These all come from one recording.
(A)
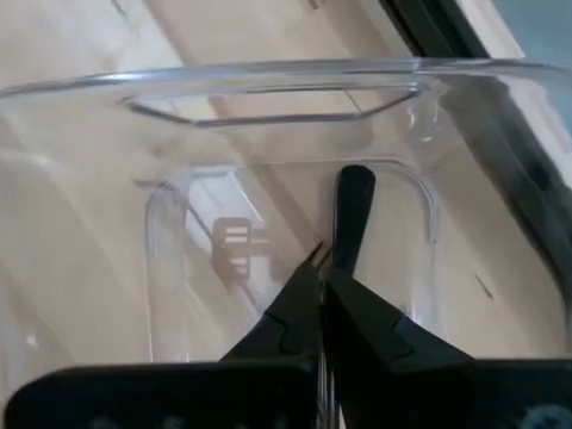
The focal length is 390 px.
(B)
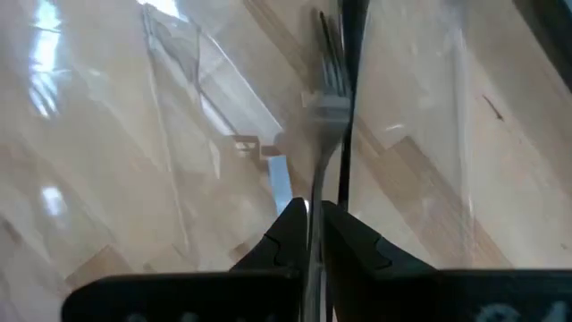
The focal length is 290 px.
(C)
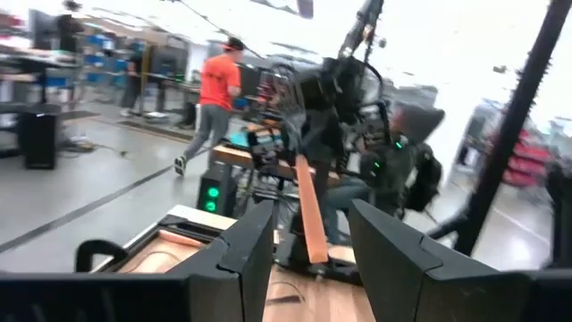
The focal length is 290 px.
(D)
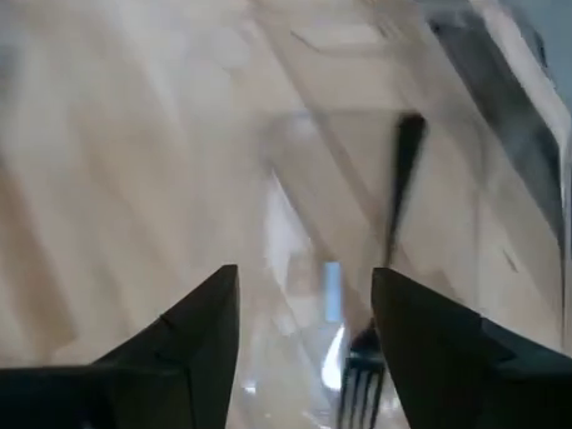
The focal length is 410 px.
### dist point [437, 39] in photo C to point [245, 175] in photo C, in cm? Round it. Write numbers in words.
Three hundred eighty-five centimetres

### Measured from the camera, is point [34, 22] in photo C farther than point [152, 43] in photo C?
No

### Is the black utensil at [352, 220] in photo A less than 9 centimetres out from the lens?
No

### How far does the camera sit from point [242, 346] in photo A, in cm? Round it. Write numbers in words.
Six centimetres

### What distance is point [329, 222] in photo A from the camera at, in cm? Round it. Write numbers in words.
Nineteen centimetres

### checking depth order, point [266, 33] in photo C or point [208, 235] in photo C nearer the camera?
Point [208, 235] in photo C

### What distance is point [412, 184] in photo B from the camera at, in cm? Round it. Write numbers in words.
Fourteen centimetres

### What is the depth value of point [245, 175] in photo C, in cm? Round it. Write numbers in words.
Two hundred sixty-five centimetres

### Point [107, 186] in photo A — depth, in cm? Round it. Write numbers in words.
Nineteen centimetres

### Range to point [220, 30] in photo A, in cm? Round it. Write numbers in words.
Nineteen centimetres

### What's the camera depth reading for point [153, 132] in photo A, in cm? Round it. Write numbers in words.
Nineteen centimetres

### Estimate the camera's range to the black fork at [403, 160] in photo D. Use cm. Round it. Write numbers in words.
Twenty-six centimetres

